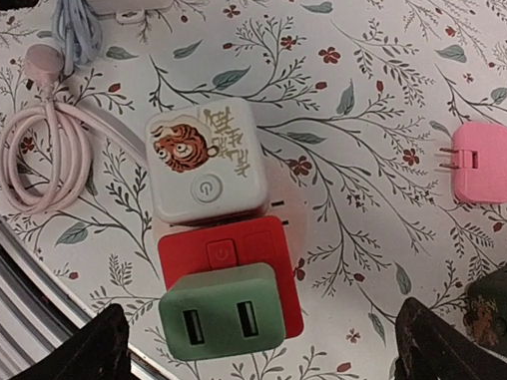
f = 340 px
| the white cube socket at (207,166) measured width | 0.055 m. |
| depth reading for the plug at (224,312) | 0.100 m. |
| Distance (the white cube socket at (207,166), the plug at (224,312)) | 0.074 m. |
